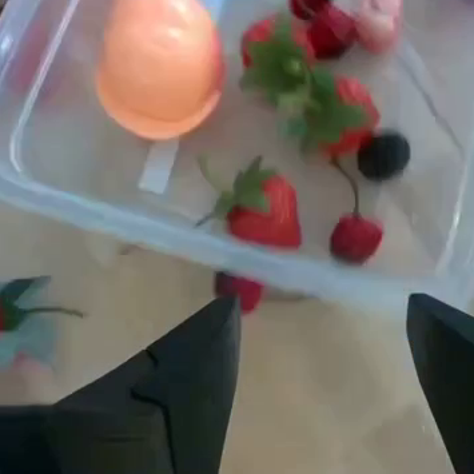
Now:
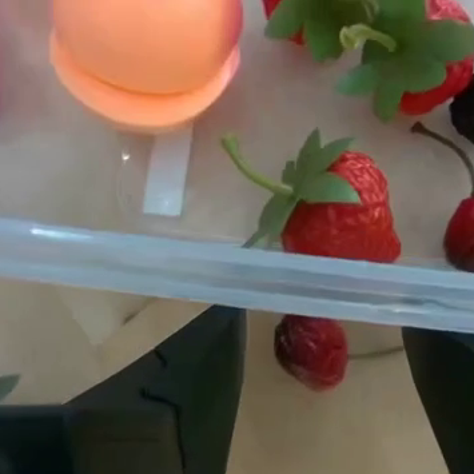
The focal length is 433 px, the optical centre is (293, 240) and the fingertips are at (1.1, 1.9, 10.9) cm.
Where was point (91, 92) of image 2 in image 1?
[121, 112]
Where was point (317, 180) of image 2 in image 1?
[249, 193]
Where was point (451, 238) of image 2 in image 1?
[334, 238]
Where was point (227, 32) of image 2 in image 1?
[211, 83]
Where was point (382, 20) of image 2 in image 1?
[315, 91]
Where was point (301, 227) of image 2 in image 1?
[236, 218]
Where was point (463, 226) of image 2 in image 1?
[341, 234]
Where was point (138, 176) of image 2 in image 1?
[139, 163]
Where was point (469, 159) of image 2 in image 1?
[357, 189]
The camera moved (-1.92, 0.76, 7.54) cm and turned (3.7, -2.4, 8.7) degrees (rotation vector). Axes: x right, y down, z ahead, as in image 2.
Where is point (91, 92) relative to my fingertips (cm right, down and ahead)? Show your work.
Match in image 1: (121, 112)
Lens distortion: small
With the camera's turn undone = (121, 112) rotated by (-3.7, 2.4, -8.7) degrees = (129, 169)
Shift in y = 169 − 92 = 77 px
Pixels from centre = 169 − 240 = -71 px
Depth = (focal length × move down − pixels from centre × move ahead) ÷ shift = (433 × 0.76 − (-71) × 7.54) ÷ 77 = (329.08 − (-535.34)) ÷ 77 = 864.42 ÷ 77 = 11.2 cm
Right of the camera = (x − centre x) × depth ÷ focal length = (91 − 293) × 11.2 ÷ 433 = -5.2 cm
Down from the camera = (y − centre y) × depth ÷ focal length = (92 − 240) × 11.2 ÷ 433 = -3.8 cm
Offset = (right, down, depth) − fingertips = (-5.2, -3.8, 11.2) − (1.1, 1.9, 10.9) = (-6.3, -5.7, 0.3) cm
If I closed now, would that point be between the fingertips? no
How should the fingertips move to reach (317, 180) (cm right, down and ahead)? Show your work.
Match in image 1: (249, 193)
Lens distortion: small
With the camera's turn undone = (249, 193) rotated by (-3.7, 2.4, -8.7) degrees = (263, 227)
Shift in x = 263 − 317 = -54 px
Pixels from centre = 263 − 293 = -30 px
Depth = (focal length × move right − pixels from centre × move ahead) ÷ shift = (433 × (-1.92) − (-30) × 7.54) ÷ (-54) = (-831.36 − (-226.2)) ÷ (-54) = -605.16 ÷ (-54) = 11.2 cm
Right of the camera = (x − centre x) × depth ÷ focal length = (317 − 293) × 11.2 ÷ 433 = 0.6 cm
Down from the camera = (y − centre y) × depth ÷ focal length = (180 − 240) × 11.2 ÷ 433 = -1.6 cm
Offset = (right, down, depth) − fingertips = (0.6, -1.6, 11.2) − (1.1, 1.9, 10.9) = (-0.5, -3.5, 0.3) cm
If I closed now, would that point be between the fingertips? no
